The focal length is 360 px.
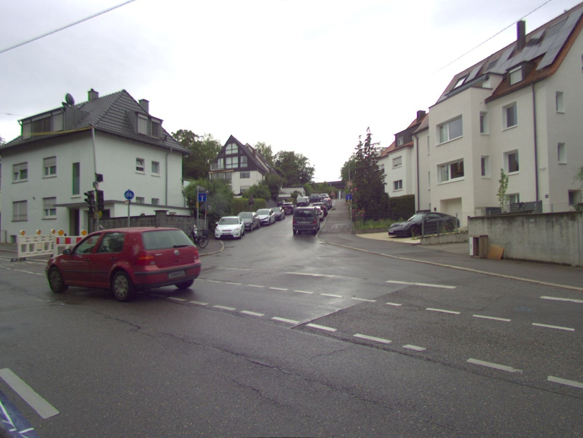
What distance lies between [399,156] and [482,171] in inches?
804

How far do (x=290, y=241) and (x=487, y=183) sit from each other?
14.2m

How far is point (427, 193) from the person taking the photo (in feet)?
105

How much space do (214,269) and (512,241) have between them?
1054 centimetres

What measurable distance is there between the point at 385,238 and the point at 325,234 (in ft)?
19.4

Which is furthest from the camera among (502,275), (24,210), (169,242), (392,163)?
(392,163)

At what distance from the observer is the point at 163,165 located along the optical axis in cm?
2929

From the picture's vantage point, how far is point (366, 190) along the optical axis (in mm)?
32459

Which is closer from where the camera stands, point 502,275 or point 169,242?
point 169,242

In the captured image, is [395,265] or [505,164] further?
[505,164]

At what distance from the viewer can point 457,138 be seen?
1050 inches

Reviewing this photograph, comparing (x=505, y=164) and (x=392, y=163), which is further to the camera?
(x=392, y=163)

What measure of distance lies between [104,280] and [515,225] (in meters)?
12.4

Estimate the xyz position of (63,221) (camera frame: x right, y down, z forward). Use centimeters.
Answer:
(-1617, 14, 2548)

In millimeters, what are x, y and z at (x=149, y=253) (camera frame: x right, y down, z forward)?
(-2616, 608, 6651)

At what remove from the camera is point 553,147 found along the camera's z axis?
21691 mm

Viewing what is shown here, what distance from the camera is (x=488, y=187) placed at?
25.3 metres

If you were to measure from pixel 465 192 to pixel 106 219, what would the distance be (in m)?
23.1

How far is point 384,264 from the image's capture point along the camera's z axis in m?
11.8

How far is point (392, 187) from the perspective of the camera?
46.7m

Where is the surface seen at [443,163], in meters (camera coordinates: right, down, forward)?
(11.55, -4.10, 27.79)

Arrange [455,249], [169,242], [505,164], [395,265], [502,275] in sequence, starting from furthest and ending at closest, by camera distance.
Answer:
1. [505,164]
2. [455,249]
3. [395,265]
4. [502,275]
5. [169,242]

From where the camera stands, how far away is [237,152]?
2728 inches
